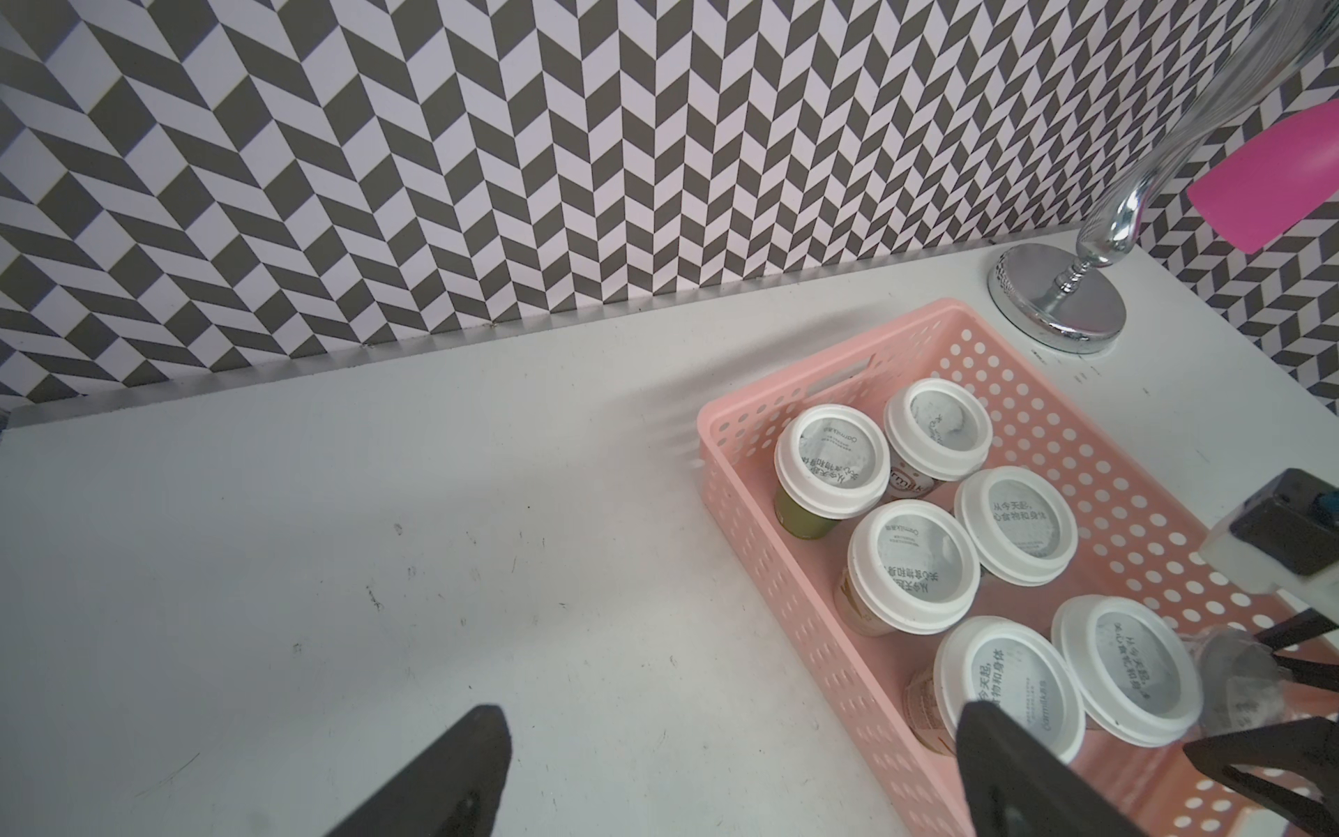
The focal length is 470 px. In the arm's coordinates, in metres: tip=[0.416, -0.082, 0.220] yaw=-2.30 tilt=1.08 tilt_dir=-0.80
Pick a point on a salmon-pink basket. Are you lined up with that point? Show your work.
Salmon-pink basket: pixel (1137, 559)
Spot straight below the gripper: (658, 763)
Gap right in the image ≈ 0.322 m
Gap up in the image ≈ 0.111 m
Image right, in the arm's axes = (cos(yaw), sin(yaw)) = (cos(-2.30), sin(-2.30)) = (-0.666, -0.746)
Image up, in the arm's axes = (-sin(yaw), cos(yaw)) = (0.746, -0.666)
Move = gap right · image right + gap up · image up = 0.322 · (-0.666, -0.746) + 0.111 · (0.746, -0.666) = (-0.132, -0.314) m
New position = tip + move = (0.416, -0.082) + (-0.132, -0.314) = (0.284, -0.396) m
Distance to move = √((-0.132)² + (-0.314)²) = 0.341 m
Lined up (within 0.02 m)? 0.341 ≥ 0.02, so no
